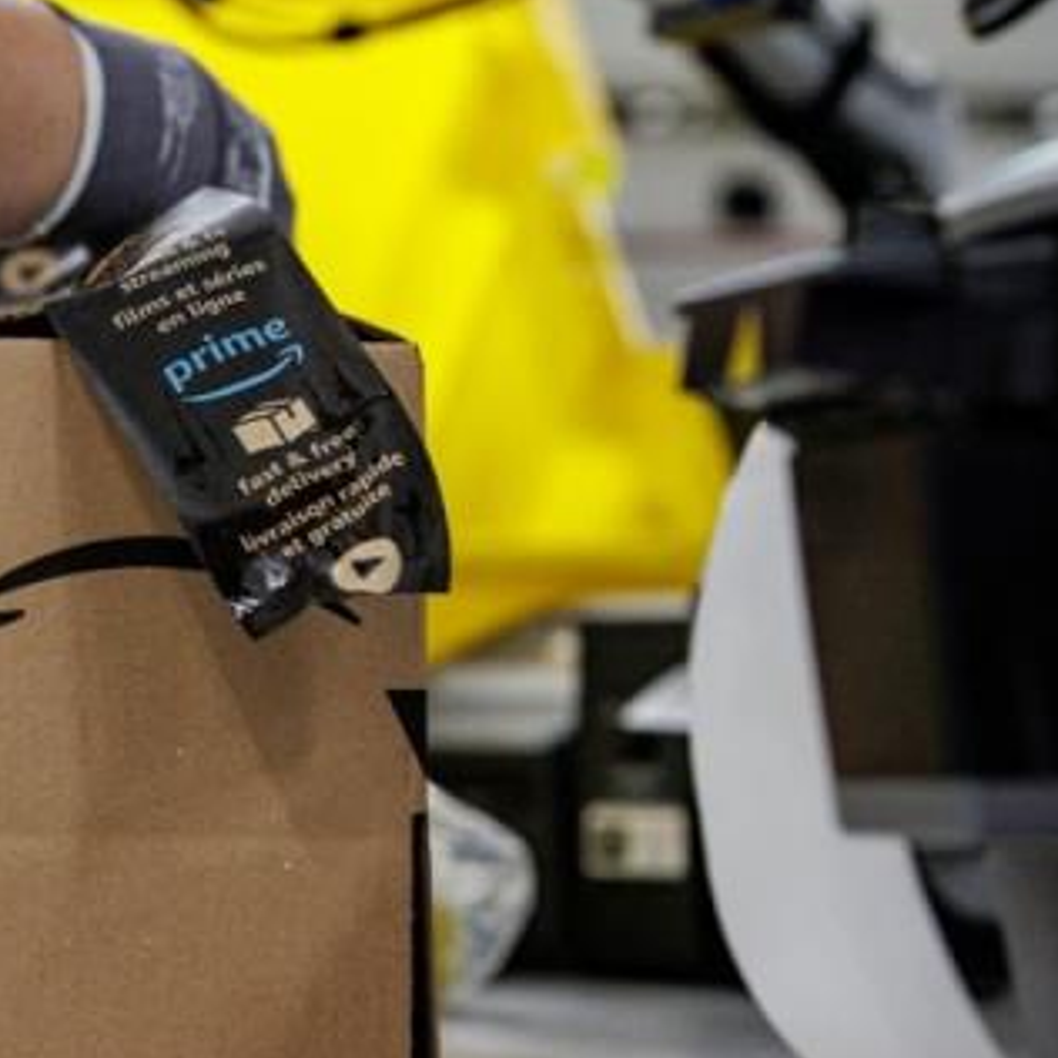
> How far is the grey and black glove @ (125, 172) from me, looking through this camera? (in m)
1.59
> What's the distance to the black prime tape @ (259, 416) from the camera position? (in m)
1.46
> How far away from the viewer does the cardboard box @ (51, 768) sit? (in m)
1.51
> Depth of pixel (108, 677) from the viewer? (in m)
1.51
